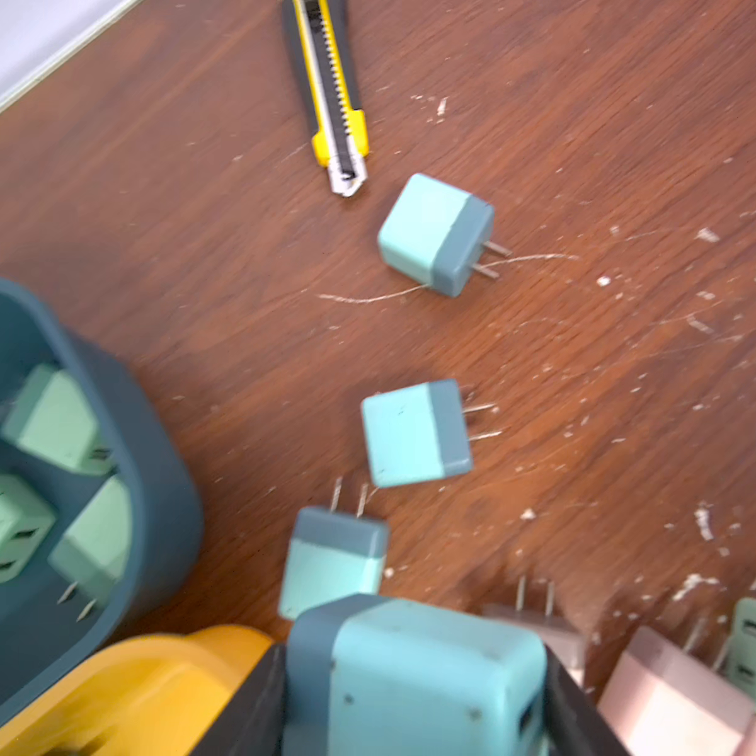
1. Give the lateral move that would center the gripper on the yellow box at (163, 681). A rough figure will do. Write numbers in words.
left: twelve centimetres
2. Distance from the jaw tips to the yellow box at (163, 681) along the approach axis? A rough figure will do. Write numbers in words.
six centimetres
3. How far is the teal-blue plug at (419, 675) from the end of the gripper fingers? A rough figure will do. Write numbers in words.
four centimetres
